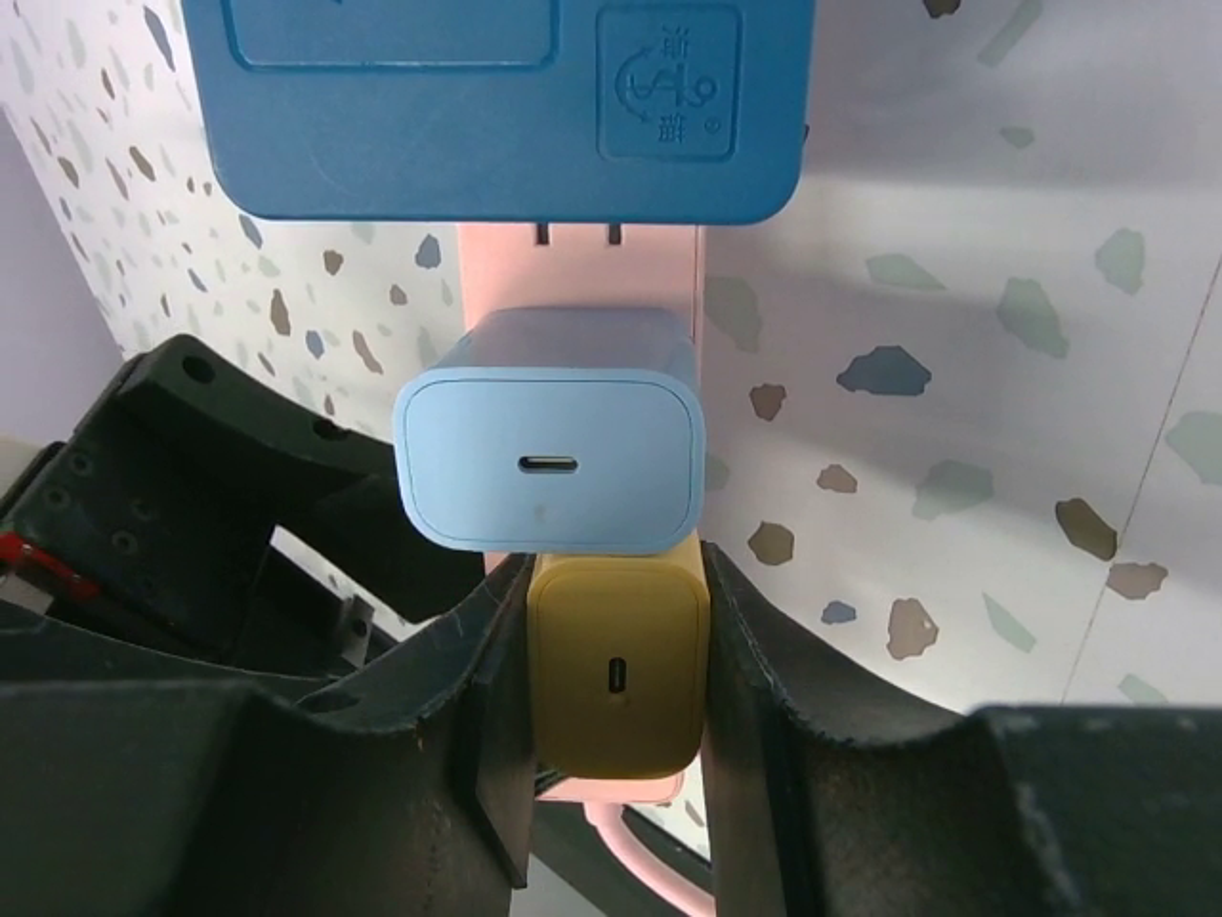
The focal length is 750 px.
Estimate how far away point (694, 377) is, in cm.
10.6
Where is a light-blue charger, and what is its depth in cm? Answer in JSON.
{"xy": [554, 434], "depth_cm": 10.1}
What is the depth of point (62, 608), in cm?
14.3
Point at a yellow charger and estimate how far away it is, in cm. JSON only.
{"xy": [617, 625], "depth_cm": 11.3}
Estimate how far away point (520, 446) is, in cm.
10.2
